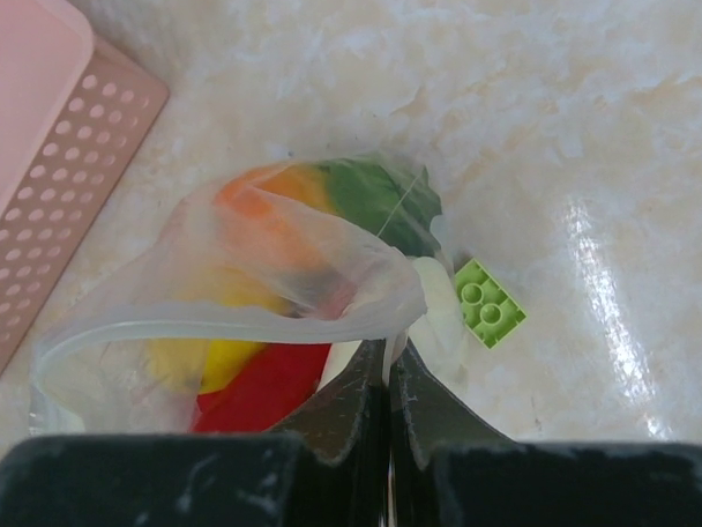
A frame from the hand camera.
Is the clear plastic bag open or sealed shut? The clear plastic bag is open.
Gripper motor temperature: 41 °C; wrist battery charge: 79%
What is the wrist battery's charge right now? The wrist battery's charge is 79%.
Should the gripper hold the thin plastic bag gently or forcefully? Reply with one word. Gently
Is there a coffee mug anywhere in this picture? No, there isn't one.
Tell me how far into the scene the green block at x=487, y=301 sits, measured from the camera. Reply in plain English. Around 29.5 cm.
